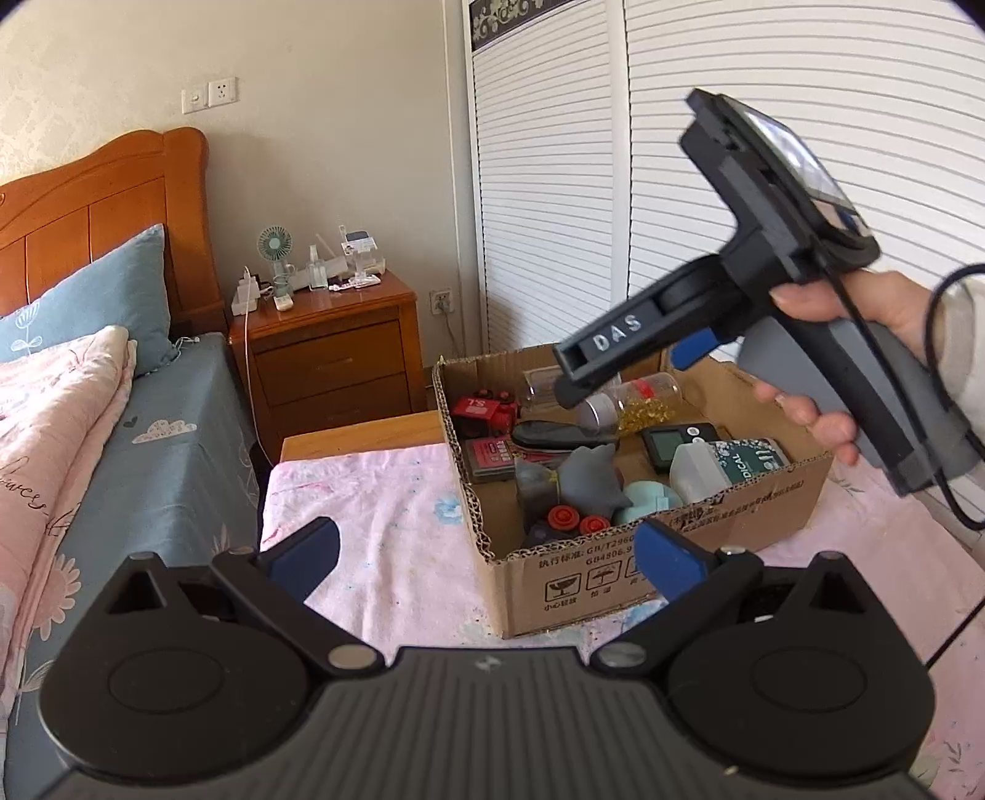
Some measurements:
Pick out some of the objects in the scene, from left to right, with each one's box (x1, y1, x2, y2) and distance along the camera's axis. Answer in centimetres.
- black digital device: [39, 519, 934, 800]; 4.7 cm
- wooden nightstand: [229, 271, 426, 459]; 108.7 cm
- green desk fan: [257, 225, 293, 310]; 108.5 cm
- cardboard box: [433, 346, 832, 638]; 22.5 cm
- red box: [451, 396, 501, 438]; 38.9 cm
- clear plastic bottle: [521, 365, 621, 412]; 39.8 cm
- black digital device: [555, 89, 979, 495]; 11.3 cm
- clear plastic bottle: [577, 372, 681, 436]; 37.3 cm
- black digital device: [640, 423, 719, 473]; 35.9 cm
- white bottle green label: [710, 439, 787, 484]; 28.4 cm

